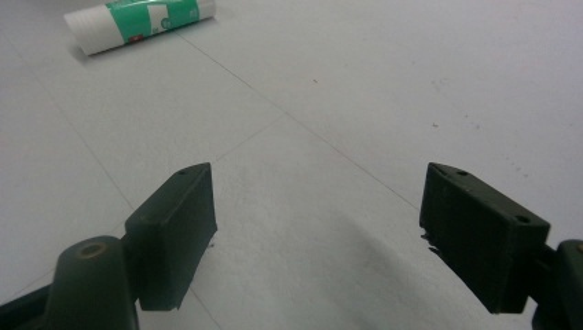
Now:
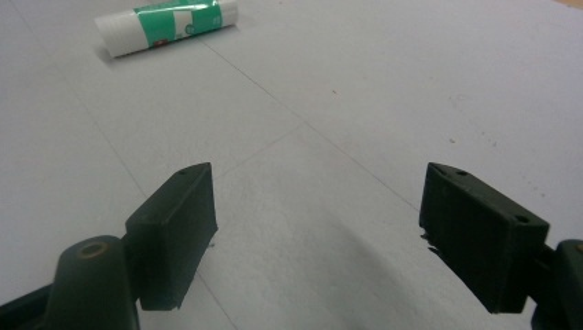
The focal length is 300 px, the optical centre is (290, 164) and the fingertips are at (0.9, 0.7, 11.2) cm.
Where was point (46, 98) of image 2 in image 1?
[17, 99]
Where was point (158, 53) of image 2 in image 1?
[134, 49]
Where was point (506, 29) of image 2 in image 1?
[489, 11]
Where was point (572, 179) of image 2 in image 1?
[556, 159]
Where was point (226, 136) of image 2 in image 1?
[205, 131]
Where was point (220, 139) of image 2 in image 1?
[199, 134]
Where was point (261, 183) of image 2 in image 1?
[242, 176]
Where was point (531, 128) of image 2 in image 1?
[514, 109]
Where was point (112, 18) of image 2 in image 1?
[83, 14]
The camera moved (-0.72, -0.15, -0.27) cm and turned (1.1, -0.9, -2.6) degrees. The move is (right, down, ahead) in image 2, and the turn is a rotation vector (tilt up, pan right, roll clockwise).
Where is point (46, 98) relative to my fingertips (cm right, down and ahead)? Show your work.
Same point in image 1: (17, 99)
Lens distortion: small
With the camera's turn undone = (17, 99) rotated by (-1.1, 0.9, 2.6) degrees = (30, 94)
Shift in x = 30 - 46 = -16 px
Pixels from centre = 30 - 290 = -260 px
Depth = (focal length * move right - pixels from centre * move ahead) / shift = (300 * (-0.72) - (-260) * (-0.27)) / (-16) = (-216 - 70.2) / (-16) = -286.2 / (-16) = 17.9 cm
Right of the camera ≈ -14.8 cm
Down from the camera ≈ -4.0 cm
Offset = (right, down, depth) - fingertips = (-14.8, -4.0, 17.9) - (0.9, 0.7, 11.2) = (-15.7, -4.7, 6.7) cm
Between the fingers? no
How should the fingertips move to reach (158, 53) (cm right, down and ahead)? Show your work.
Same point in image 1: (134, 49)
Lens distortion: small
With the camera's turn undone = (134, 49) rotated by (-1.1, 0.9, 2.6) degrees = (146, 50)
Shift in x = 146 - 158 = -12 px
Pixels from centre = 146 - 290 = -144 px
Depth = (focal length * move right - pixels from centre * move ahead) / shift = (300 * (-0.72) - (-144) * (-0.27)) / (-12) = (-216 - 38.88) / (-12) = -254.88 / (-12) = 21.2 cm
Right of the camera ≈ -9.5 cm
Down from the camera ≈ -7.9 cm
Offset = (right, down, depth) - fingertips = (-9.5, -7.9, 21.2) - (0.9, 0.7, 11.2) = (-10.4, -8.6, 10.0) cm
Between the fingers? no
